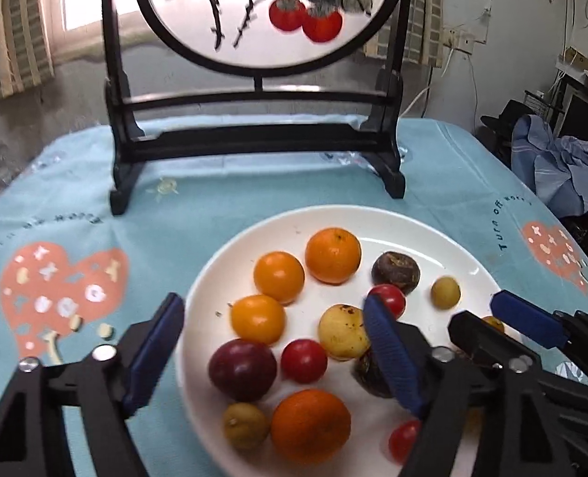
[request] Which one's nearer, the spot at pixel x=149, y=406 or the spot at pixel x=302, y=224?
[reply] spot at pixel x=149, y=406
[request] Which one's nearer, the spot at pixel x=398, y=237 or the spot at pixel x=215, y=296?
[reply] spot at pixel x=215, y=296
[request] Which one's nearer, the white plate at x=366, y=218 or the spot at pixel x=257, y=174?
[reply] white plate at x=366, y=218
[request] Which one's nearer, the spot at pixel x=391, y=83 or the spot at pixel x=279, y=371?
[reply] spot at pixel x=279, y=371
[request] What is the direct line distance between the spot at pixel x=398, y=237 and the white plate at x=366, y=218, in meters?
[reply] 0.036
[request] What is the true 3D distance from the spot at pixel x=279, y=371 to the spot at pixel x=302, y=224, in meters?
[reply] 0.131
